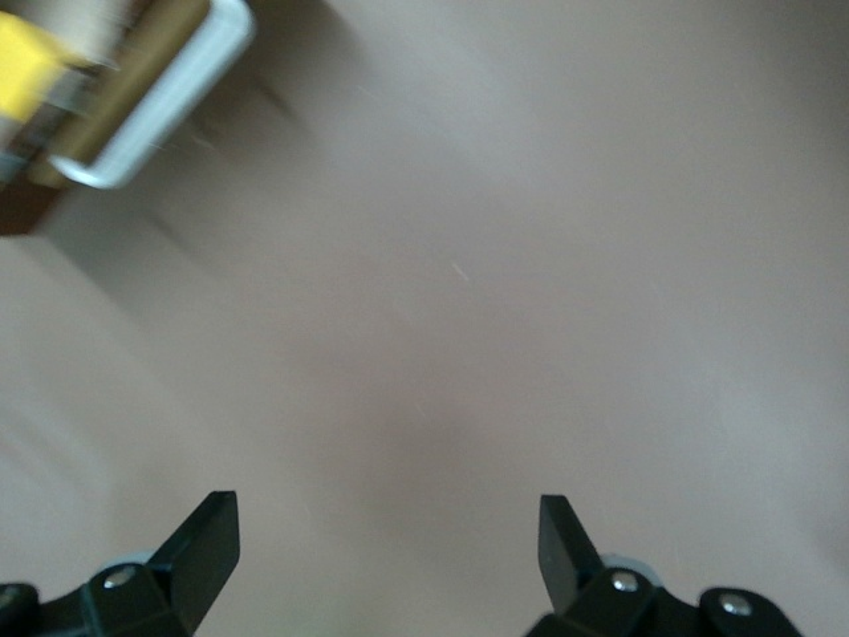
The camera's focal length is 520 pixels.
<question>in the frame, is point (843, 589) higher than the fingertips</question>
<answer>No.</answer>
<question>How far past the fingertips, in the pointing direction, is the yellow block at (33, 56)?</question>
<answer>19 centimeters.</answer>
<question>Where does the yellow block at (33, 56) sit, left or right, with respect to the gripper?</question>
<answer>Left.</answer>
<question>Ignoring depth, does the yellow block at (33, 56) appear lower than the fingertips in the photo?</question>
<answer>No.</answer>
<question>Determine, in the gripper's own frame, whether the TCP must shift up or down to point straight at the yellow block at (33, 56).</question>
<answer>Up.</answer>
